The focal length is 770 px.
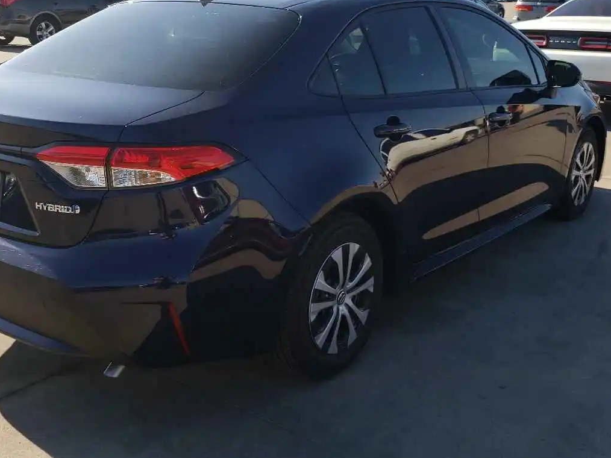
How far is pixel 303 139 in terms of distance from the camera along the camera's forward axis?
3050mm

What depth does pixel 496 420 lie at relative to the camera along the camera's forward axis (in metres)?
3.18

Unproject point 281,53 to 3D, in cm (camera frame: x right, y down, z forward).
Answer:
(-10, -73, 316)

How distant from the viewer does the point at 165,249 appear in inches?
103

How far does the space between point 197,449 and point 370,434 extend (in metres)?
0.67

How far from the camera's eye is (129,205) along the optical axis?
259 cm

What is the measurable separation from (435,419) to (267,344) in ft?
2.45

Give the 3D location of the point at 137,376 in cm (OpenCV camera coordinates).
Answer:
(-75, 66, 346)

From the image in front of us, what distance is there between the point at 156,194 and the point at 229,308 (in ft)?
1.72

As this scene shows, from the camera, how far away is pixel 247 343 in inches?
118

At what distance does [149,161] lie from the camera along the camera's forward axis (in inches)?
102

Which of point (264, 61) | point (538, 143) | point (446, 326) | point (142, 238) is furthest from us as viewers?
point (538, 143)

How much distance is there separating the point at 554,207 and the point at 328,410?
10.2 feet

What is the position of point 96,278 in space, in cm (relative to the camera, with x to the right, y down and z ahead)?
(-71, 17, 261)

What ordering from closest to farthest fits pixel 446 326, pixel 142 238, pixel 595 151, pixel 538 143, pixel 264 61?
pixel 142 238 → pixel 264 61 → pixel 446 326 → pixel 538 143 → pixel 595 151

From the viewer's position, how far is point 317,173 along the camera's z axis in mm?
3070

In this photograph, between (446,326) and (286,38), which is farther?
(446,326)

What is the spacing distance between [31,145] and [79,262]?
46cm

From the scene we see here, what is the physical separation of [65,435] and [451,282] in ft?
8.11

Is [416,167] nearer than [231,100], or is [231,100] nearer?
[231,100]

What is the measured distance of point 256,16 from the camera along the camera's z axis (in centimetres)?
343

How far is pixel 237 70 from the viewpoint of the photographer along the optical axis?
305 centimetres

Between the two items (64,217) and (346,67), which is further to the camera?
(346,67)
